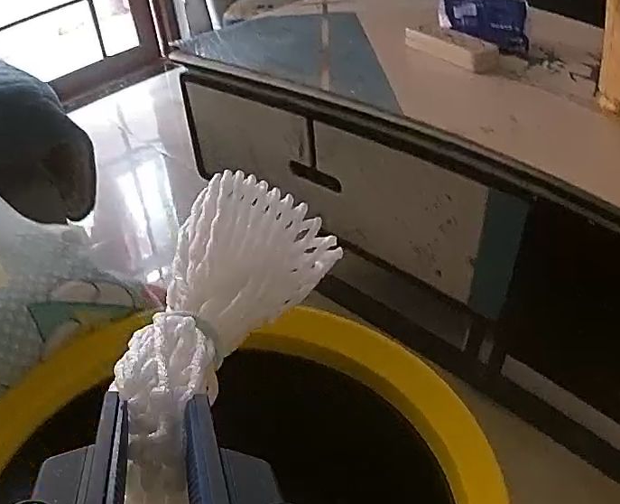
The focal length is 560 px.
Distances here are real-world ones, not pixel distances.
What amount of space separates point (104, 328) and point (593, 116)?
2.252 ft

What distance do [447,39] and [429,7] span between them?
0.308 metres

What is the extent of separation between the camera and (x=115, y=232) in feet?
4.178

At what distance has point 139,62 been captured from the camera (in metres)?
2.070

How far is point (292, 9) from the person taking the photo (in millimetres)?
1082

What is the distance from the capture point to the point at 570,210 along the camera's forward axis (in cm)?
56.6

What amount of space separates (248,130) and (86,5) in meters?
1.383

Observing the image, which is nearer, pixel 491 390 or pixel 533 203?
pixel 533 203

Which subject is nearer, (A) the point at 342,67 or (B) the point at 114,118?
(A) the point at 342,67

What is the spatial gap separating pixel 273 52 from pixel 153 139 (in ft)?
2.849

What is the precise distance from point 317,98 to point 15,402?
2.001 feet

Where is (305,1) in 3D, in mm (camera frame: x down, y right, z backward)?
(-541, 16, -1127)

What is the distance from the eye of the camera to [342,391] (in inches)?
11.45

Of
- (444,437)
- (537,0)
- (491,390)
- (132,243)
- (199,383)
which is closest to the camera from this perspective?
(199,383)

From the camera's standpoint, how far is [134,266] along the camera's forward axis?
3.818 feet

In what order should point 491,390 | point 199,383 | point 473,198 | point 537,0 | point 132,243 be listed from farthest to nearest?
point 537,0 → point 132,243 → point 491,390 → point 473,198 → point 199,383

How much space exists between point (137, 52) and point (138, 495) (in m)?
2.205

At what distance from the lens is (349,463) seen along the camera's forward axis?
30.5 centimetres

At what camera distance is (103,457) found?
8.9 centimetres

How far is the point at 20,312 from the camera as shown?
246 mm

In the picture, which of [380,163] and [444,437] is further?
[380,163]

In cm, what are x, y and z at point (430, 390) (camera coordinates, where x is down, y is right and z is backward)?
(6.6, 6.1, -26.2)

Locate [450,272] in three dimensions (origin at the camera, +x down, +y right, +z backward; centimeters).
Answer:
(2.7, 20.3, -77.5)
